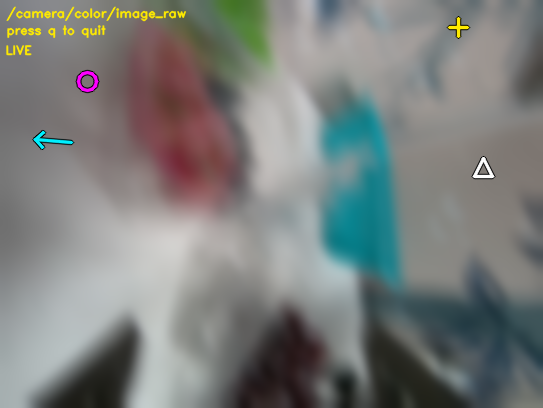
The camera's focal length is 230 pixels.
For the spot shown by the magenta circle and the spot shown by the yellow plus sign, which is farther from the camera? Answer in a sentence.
Measured from the camera, the farther of the spot shown by the magenta circle and the spot shown by the yellow plus sign is the spot shown by the yellow plus sign.
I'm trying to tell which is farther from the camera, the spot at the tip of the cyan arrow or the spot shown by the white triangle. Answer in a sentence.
Depth comparison of the spot at the tip of the cyan arrow and the spot shown by the white triangle: the farther is the spot shown by the white triangle.
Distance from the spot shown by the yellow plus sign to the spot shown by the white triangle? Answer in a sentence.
The distance from the spot shown by the white triangle to the spot shown by the yellow plus sign is 35.1 centimeters.
